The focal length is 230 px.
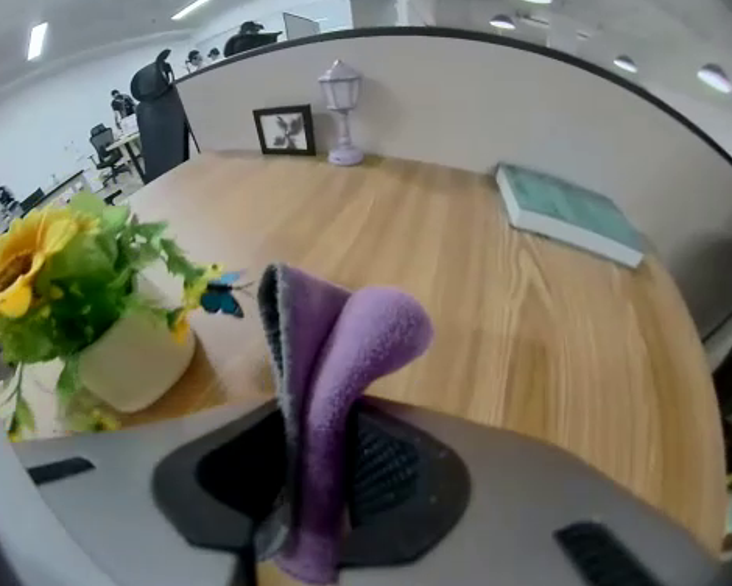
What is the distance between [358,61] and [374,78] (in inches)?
1.71

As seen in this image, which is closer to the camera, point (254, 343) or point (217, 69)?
point (254, 343)

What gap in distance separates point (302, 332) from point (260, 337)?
0.132m

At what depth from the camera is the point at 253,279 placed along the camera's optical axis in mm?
229

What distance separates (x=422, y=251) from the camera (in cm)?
26.7

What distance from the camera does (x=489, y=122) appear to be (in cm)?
33.9

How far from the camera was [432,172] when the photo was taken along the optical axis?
1.338 feet

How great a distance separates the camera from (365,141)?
1.412ft

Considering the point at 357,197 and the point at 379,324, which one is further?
the point at 357,197

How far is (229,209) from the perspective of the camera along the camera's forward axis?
319 millimetres

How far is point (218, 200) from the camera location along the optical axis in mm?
340

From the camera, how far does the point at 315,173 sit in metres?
0.398

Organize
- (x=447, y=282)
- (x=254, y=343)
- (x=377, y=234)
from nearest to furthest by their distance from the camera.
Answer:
(x=254, y=343), (x=447, y=282), (x=377, y=234)

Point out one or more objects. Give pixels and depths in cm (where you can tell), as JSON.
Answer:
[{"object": "cloth", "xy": [338, 348]}, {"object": "white pot", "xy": [136, 359]}, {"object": "little white lantern", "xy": [343, 89], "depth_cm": 31.2}]

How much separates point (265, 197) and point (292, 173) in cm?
9.5

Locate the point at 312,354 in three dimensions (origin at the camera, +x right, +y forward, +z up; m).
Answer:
(-0.019, 0.083, -0.023)

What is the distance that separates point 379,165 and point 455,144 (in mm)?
150

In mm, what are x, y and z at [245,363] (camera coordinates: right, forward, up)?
(-98, 174, -61)
